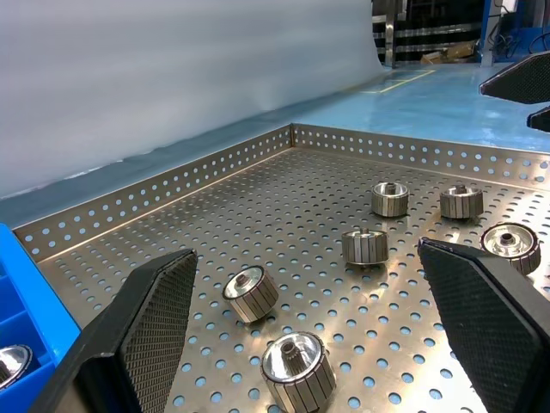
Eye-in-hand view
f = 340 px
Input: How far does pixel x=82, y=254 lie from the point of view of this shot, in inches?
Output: 13.8 in
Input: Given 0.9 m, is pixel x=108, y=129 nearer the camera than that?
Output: Yes
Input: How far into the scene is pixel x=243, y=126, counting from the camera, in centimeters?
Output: 67.9 cm
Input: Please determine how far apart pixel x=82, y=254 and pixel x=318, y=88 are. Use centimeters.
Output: 74.8 cm
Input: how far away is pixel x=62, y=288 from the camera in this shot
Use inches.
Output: 11.7 in
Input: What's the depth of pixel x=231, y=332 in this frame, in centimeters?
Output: 23.5 cm
